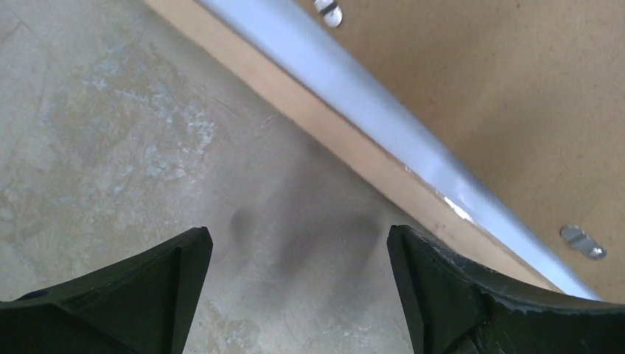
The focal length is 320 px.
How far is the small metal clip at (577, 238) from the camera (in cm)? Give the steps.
True span ≈ 2.5 cm
Opposite edges: (564, 226), (600, 258)
Span in pixels = √((600 − 564)² + (258 − 226)²) = 48 px
Depth = focal length × true span ÷ span in pixels = 320 × 2.5 ÷ 48 = 16.7 cm
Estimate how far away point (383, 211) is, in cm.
16.4
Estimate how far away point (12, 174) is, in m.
0.172
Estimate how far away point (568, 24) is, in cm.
15.0
